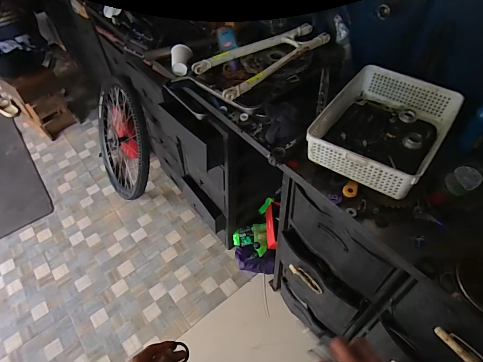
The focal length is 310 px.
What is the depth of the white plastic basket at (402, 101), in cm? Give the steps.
Endpoints: (325, 107), (433, 157)
Physical span ≈ 28.7 cm
Span in the image = √((433 - 325)² + (157 - 107)²) = 119 px
Distance from the camera = focal length · physical span / span in the image = 310 · 28.7 / 119 = 74.8 cm
